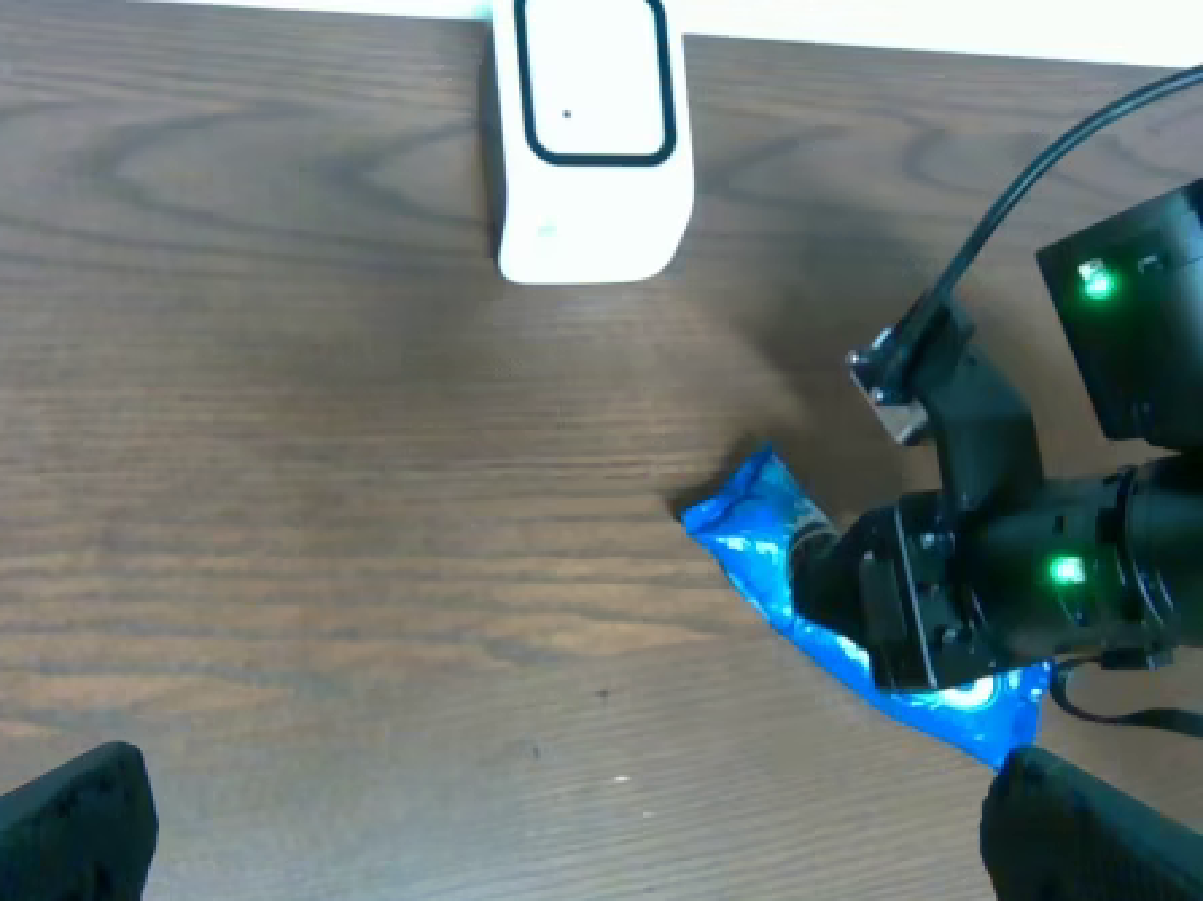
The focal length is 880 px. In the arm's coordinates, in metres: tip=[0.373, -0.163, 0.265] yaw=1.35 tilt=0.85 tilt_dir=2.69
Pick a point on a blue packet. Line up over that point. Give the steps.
Blue packet: pixel (983, 714)
Going straight down, the gripper lands at: (381, 812)
Gap right in the picture ≈ 0.256 m
Gap up in the picture ≈ 0.043 m
Picture right, in the arm's axes = (cos(yaw), sin(yaw)) = (cos(1.35), sin(1.35)) = (0.219, 0.976)
Picture up, in the arm's axes = (-sin(yaw), cos(yaw)) = (-0.976, 0.219)
Move = gap right × picture right + gap up × picture up = 0.256 × (0.219, 0.976) + 0.043 × (-0.976, 0.219) = (0.014, 0.259) m
Target = tip + move = (0.373, -0.163) + (0.014, 0.259) = (0.387, 0.096) m
Length of the move = √(0.014² + 0.259²) = 0.259 m
Lined up before moving (within 0.02 m)? 0.259 ≥ 0.02, so no
